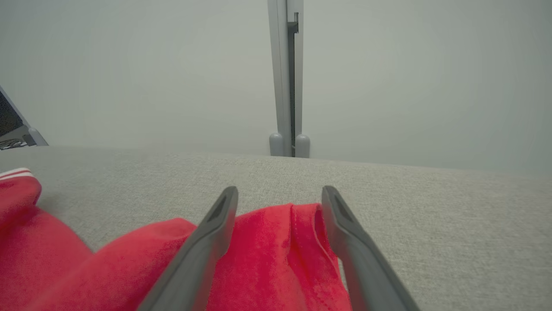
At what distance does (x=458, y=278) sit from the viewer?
5.27 inches

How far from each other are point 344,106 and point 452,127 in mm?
248

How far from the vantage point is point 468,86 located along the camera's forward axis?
1.376ft

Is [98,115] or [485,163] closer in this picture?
[485,163]

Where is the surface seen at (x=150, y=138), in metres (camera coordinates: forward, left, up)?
(0.707, 0.418, 0.116)

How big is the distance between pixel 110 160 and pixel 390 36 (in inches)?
21.15

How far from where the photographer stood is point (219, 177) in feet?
0.812

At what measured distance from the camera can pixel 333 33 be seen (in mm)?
423

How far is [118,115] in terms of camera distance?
679 millimetres

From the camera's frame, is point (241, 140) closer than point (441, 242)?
No

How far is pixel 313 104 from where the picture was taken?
20.52 inches

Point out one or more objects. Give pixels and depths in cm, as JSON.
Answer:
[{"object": "grey post", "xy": [285, 78], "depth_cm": 50.2}]

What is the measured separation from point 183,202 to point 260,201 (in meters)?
0.077

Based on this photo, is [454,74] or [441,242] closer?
[441,242]

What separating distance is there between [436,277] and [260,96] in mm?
501

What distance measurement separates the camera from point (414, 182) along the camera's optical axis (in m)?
0.223

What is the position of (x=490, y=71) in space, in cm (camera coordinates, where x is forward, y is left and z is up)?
(39.4, -42.0, 19.9)

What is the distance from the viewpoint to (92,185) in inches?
9.93
